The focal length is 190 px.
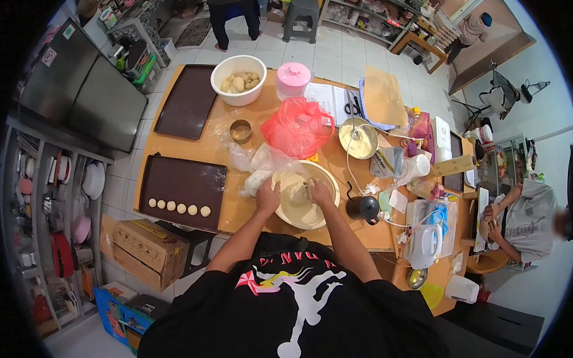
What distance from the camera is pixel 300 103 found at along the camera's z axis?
656mm

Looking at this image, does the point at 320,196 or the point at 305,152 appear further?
the point at 305,152

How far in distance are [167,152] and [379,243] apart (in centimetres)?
95.1

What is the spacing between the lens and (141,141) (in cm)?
132.3

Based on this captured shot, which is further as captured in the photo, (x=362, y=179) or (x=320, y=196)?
(x=362, y=179)

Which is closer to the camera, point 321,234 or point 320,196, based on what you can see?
point 320,196

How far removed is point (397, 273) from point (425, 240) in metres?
0.23

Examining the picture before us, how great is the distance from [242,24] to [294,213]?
2.11 metres

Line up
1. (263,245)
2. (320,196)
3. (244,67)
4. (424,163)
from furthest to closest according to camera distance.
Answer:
(244,67) > (424,163) > (320,196) > (263,245)

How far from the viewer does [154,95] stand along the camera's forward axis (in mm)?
1374

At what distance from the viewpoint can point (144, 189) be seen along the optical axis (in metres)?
0.62

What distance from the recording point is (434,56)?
1.67m

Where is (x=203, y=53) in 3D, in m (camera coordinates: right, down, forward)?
(-0.879, -1.325, 1.547)

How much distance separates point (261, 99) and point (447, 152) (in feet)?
2.92

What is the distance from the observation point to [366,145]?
2.344 feet

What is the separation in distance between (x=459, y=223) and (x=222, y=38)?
246.8 centimetres

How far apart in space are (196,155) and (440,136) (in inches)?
44.63

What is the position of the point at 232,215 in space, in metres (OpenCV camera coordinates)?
(-0.195, 0.130, 0.659)

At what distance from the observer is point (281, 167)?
60.6 cm

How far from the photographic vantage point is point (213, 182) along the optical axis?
671 millimetres

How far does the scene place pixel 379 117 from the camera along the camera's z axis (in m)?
0.71

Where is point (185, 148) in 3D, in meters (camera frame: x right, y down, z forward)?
(-0.406, -0.126, 0.680)

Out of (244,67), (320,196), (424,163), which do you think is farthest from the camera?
(244,67)
